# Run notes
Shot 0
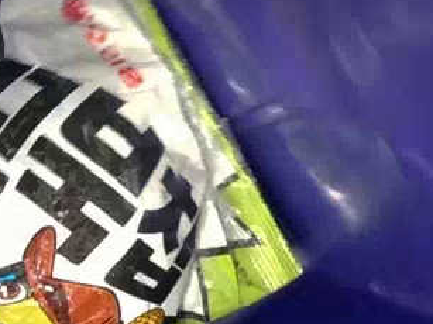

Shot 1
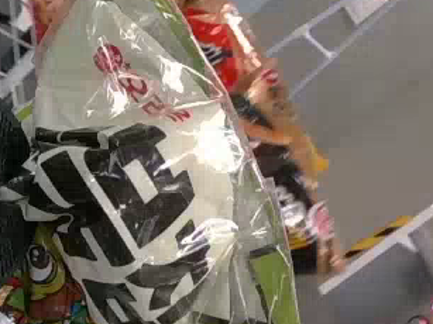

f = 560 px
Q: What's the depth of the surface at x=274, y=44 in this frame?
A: Around 195.7 centimetres.
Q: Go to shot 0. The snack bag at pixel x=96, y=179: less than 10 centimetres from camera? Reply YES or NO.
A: NO
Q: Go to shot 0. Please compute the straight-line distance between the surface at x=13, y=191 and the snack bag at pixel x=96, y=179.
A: Best guess: 2.9 centimetres.
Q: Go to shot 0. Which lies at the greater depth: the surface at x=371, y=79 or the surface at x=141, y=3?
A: The surface at x=141, y=3, it's more distant.
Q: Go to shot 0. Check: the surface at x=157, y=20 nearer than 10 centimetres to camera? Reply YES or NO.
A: NO
